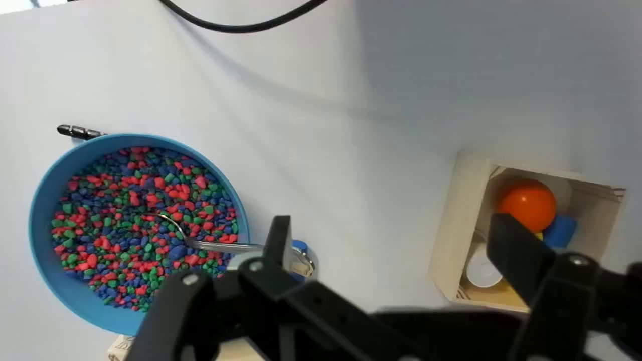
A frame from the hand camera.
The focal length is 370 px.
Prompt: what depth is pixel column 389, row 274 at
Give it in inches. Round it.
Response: 15 inches

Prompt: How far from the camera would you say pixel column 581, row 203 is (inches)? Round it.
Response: 14 inches

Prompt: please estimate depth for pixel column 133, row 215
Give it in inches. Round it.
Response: 13 inches

